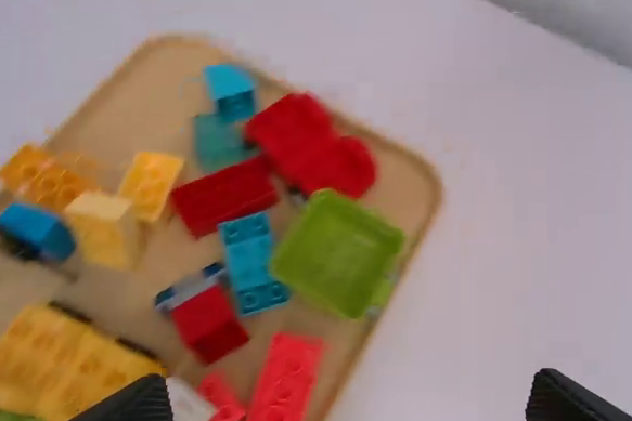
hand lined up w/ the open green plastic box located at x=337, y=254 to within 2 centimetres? no
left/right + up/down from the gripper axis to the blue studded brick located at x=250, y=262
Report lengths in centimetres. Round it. 6 centimetres left, 6 centimetres down
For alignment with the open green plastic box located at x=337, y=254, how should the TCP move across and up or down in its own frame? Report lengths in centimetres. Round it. 1 centimetre left, 6 centimetres down
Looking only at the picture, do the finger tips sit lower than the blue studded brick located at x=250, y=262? yes
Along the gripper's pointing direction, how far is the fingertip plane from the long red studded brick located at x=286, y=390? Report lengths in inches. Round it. approx. 5 inches
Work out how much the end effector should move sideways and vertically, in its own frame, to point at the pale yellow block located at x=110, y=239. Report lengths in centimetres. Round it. 15 centimetres left, 5 centimetres down
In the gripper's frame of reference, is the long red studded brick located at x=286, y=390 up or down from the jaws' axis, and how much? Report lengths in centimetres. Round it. 12 centimetres down
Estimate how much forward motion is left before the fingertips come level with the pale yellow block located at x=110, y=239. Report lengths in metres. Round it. approx. 0.17 metres
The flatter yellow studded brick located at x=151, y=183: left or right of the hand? left
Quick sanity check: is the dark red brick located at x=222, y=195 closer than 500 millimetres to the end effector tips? yes
